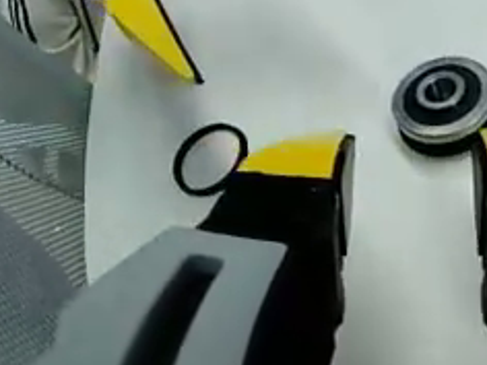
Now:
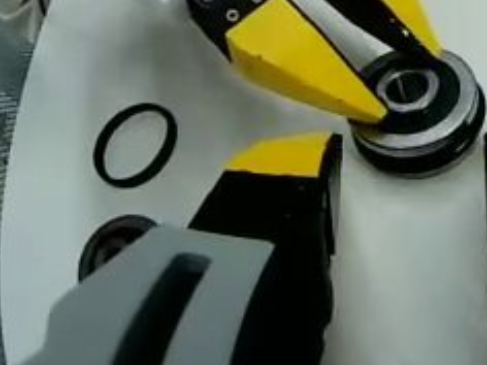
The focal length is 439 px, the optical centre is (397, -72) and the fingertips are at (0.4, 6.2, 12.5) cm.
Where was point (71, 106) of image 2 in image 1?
[143, 133]
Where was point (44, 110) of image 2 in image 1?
[116, 139]
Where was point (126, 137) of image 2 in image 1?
[201, 154]
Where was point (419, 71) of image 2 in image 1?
[450, 76]
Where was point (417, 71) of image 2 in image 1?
[448, 76]
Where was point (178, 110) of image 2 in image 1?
[246, 127]
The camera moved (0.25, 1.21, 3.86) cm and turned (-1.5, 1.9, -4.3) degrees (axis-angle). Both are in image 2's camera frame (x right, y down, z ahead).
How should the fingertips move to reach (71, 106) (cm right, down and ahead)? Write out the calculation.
In image 1: (143, 133)
Lens distortion: too large to triangulate
Depth: about 16.5 cm
Right of the camera: about -16.8 cm
Down from the camera: about 9.2 cm
Offset = (right, down, depth) - fingertips = (-16.8, 9.2, 16.5) - (0.4, 6.2, 12.5) = (-17.2, 3.0, 4.0) cm
If I closed now, would that point be between the fingertips? no
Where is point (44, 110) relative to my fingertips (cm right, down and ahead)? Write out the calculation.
In image 1: (116, 139)
Lens distortion: too large to triangulate
Depth: about 16.4 cm
Right of the camera: about -19.2 cm
Down from the camera: about 9.9 cm
Offset = (right, down, depth) - fingertips = (-19.2, 9.9, 16.4) - (0.4, 6.2, 12.5) = (-19.6, 3.7, 3.9) cm
If I closed now, would that point be between the fingertips? no
